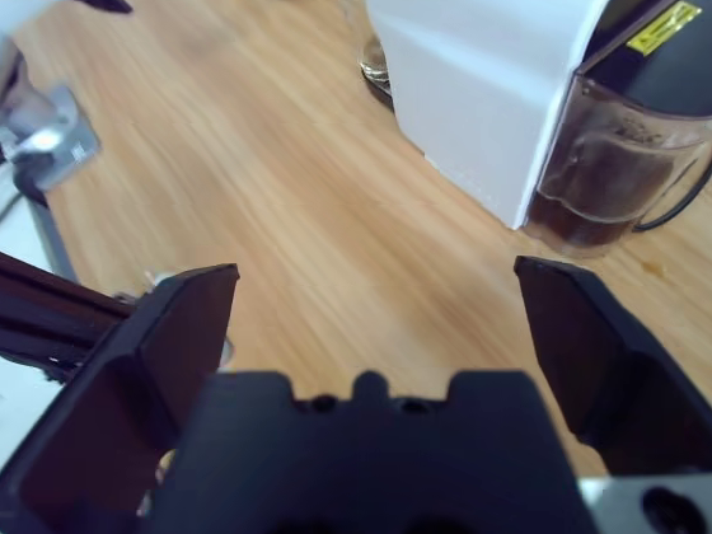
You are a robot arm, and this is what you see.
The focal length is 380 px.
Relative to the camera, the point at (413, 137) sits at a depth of 0.404 meters.
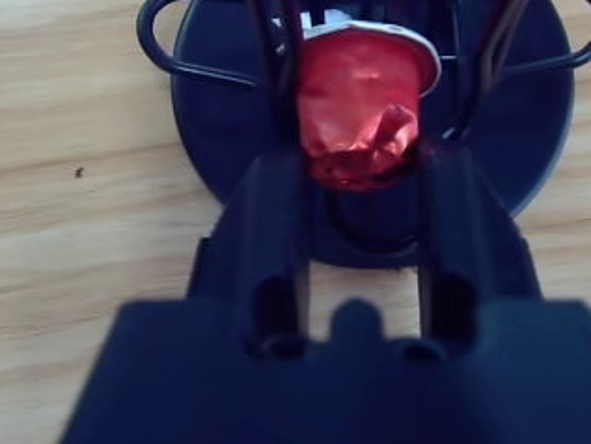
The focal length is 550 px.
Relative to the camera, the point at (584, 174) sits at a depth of 0.148 meters.
